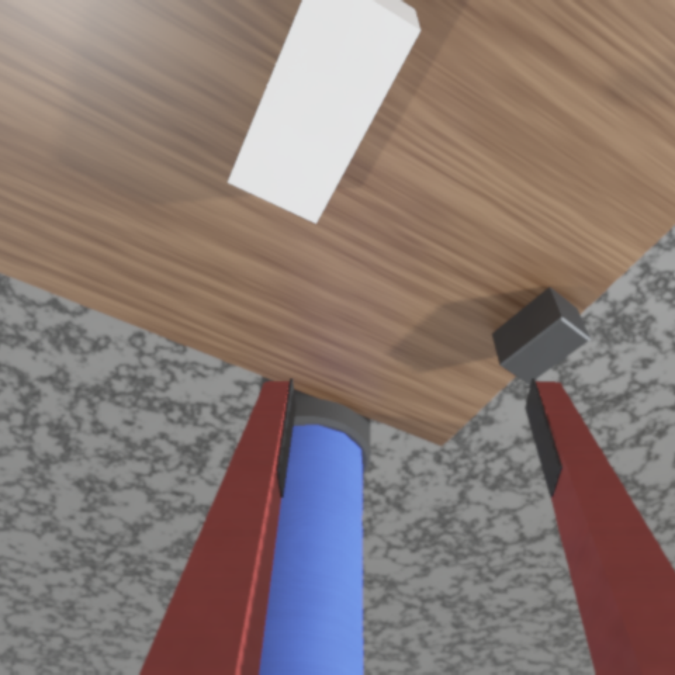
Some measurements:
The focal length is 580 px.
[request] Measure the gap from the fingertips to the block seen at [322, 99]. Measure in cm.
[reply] 15.4 cm.
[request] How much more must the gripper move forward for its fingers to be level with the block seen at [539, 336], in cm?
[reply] 15.7 cm.
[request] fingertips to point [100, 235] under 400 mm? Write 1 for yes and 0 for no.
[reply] 1
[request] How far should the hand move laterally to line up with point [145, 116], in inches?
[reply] Left: 4.7 in.
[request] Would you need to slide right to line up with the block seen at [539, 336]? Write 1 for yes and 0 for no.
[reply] 1
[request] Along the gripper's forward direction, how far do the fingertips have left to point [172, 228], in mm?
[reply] 186 mm.
